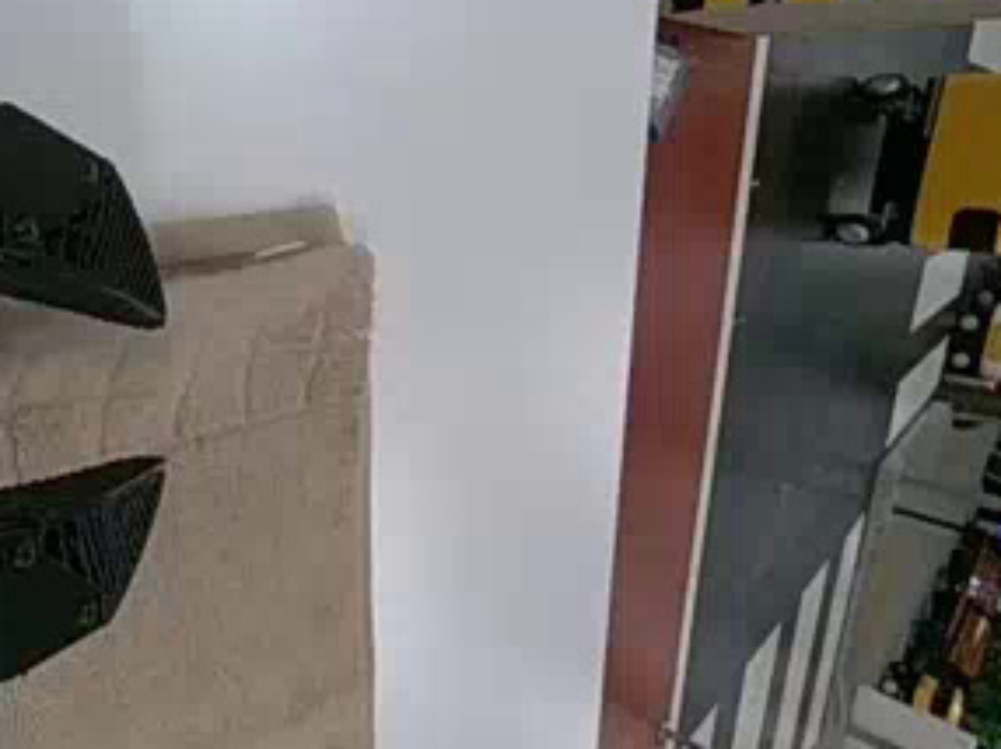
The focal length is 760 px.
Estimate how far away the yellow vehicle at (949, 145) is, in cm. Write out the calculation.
Real span ≈ 72.1 cm
Edge pixels: (943, 250), (953, 76)
Apparent span = √((953 - 943)² + (250 - 76)²) = 174 px
Depth = focal length × real span / apparent span = 760 × 72.1 / 174 = 314.9 cm
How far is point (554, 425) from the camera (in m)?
0.490
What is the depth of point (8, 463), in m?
0.249
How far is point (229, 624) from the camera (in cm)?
32.0
